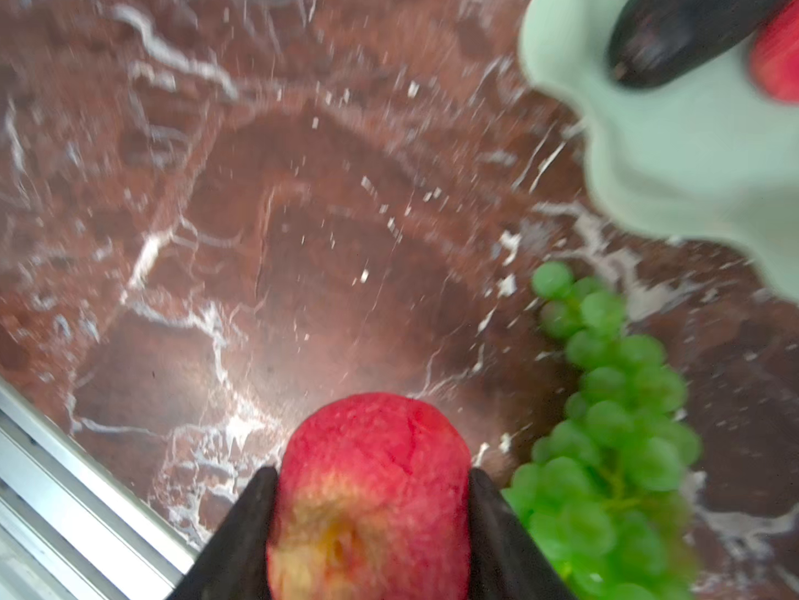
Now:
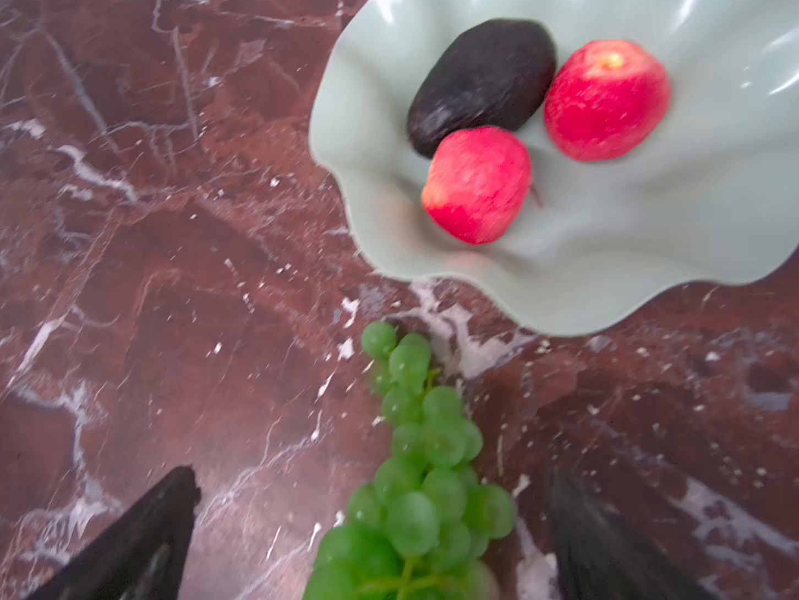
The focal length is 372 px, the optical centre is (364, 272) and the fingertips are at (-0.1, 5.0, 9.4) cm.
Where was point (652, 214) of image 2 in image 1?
out of view
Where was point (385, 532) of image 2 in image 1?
[609, 466]
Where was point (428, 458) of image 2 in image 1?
[639, 403]
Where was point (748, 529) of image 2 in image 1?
out of view
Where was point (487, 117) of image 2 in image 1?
[720, 43]
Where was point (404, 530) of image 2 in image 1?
[650, 469]
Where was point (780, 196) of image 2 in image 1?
out of view
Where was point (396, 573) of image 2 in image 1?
[608, 495]
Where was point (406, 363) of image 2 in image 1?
[605, 310]
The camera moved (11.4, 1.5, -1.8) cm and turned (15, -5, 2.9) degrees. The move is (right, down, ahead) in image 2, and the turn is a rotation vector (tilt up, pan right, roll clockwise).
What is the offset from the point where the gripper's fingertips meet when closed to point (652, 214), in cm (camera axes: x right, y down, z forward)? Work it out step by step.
In image 1: out of view, so can't triangulate
Depth: about 19.0 cm
Right of the camera: about 14.8 cm
Down from the camera: about -2.8 cm
From the fingertips = (right, down, depth) - fingertips = (14.8, -2.8, 19.0) - (-0.1, 5.0, 9.4) = (14.9, -7.8, 9.6) cm
Between the fingers? no
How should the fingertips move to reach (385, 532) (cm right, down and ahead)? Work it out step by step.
In image 1: (609, 466)
Lens distortion: small
Corrected for the turn = (609, 466) rotated by (-15, 5, -2.9) degrees = (733, 618)
Shift in x = 733 - 385 = 348 px
Pixels from centre = 733 - 364 = 369 px
Depth = (focal length * move right - pixels from centre * move ahead) / shift = (372 * 11.4 - 369 * (-1.8)) / 348 = (4240.8 - (-664.2)) / 348 = 4905 / 348 = 14.1 cm
Right of the camera: about 0.8 cm
Down from the camera: about 9.2 cm
From the fingertips = (right, down, depth) - fingertips = (0.8, 9.2, 14.1) - (-0.1, 5.0, 9.4) = (0.9, 4.2, 4.7) cm
Between the fingers? no
